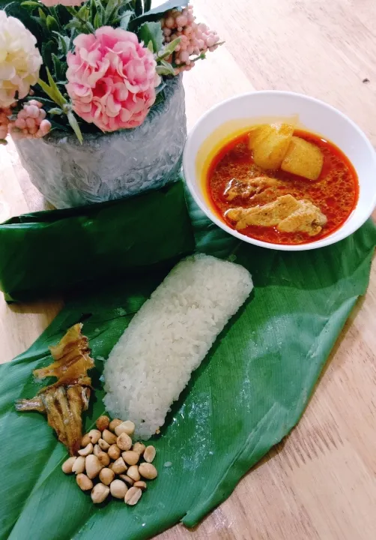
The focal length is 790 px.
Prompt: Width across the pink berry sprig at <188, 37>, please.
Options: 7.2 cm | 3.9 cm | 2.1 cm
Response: 3.9 cm

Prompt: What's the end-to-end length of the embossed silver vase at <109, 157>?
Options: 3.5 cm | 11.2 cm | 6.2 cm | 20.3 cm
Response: 11.2 cm

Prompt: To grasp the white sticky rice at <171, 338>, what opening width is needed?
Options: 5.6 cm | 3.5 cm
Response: 5.6 cm

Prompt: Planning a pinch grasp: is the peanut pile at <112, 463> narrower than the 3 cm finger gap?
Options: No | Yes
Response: No

